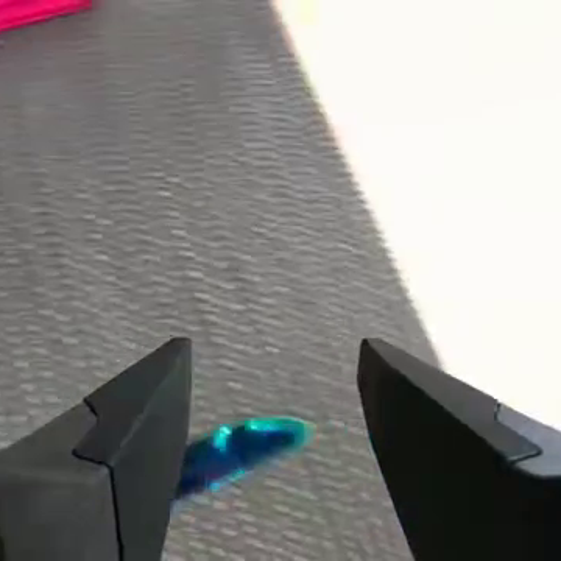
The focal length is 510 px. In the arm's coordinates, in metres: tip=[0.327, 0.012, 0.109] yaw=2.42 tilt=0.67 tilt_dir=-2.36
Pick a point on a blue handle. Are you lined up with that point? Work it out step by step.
Blue handle: at (243, 446)
Where the gripper would land if lowered vertically: (251, 405)
Gap right in the image ≈ -0.002 m
Gap up in the image ≈ -0.017 m
Image right, in the arm's axes = (cos(yaw), sin(yaw)) = (cos(2.42), sin(2.42)) = (-0.751, 0.661)
Image up, in the arm's axes = (-sin(yaw), cos(yaw)) = (-0.661, -0.751)
Move = gap right · image right + gap up · image up = -0.002 · (-0.751, 0.661) + (-0.017) · (-0.661, -0.751) = (0.013, 0.011) m
Goal = tip + move = (0.327, 0.012) + (0.013, 0.011) = (0.340, 0.023) m
Distance to move = √(0.013² + 0.011²) = 0.017 m
Lined up (within 0.02 m)? 0.017 < 0.02, so yes
